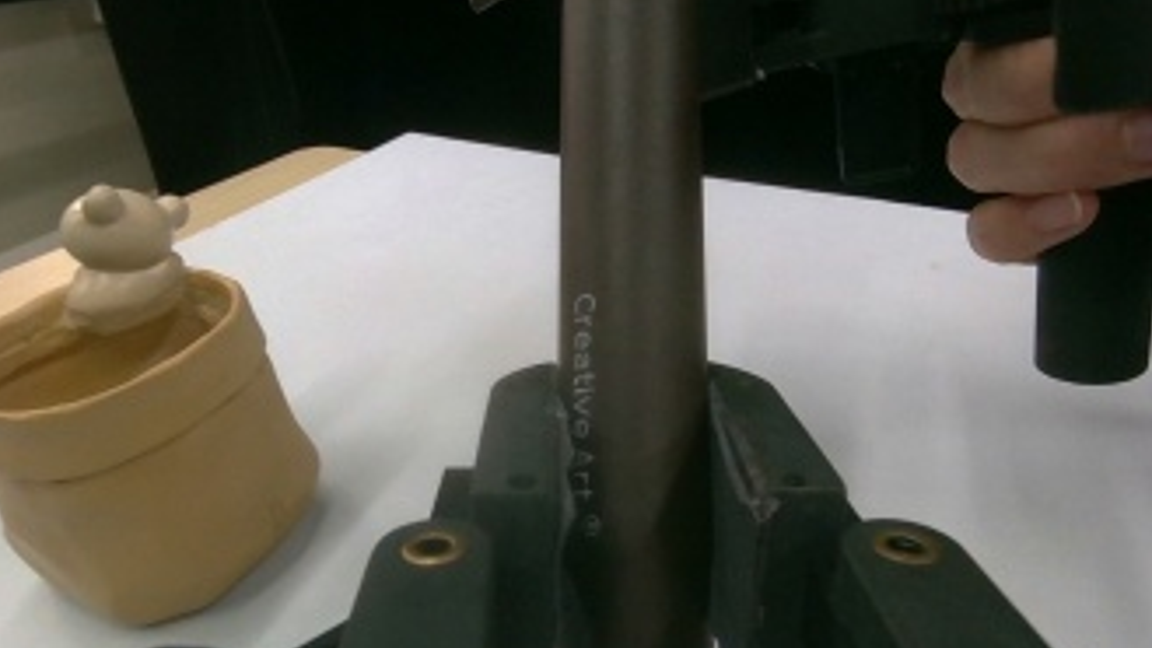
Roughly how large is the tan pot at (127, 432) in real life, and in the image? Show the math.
Real size ≈ 9.7 cm
Opposite edges: (55, 293), (213, 598)
Size in pixels = √((213 − 55)² + (598 − 293)²) = 343 px
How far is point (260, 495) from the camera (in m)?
0.22
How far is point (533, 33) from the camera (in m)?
1.01
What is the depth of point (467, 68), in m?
1.09
